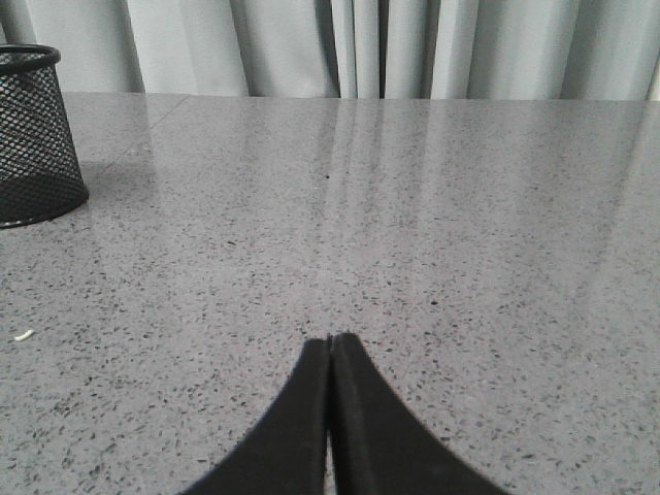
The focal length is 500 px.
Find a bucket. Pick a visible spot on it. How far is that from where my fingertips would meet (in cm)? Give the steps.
Where the fingertips would meet: pixel (337, 373), depth ≈ 11.7 cm
Bucket: pixel (36, 134), depth ≈ 30.6 cm
Forward = object depth - fingertip depth = 30.6 - 11.7 = 18.9 cm
Right of the fingertips ≈ -17.9 cm
Down from the fingertips ≈ -9.3 cm
Distance = sqrt(forward^2 + right^2 + down^2) = sqrt(18.9^2 + (-17.9)^2 + (-9.3)^2) = 27.6 cm
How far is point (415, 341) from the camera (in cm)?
22.8
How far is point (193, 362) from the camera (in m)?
0.215
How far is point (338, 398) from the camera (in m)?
0.088
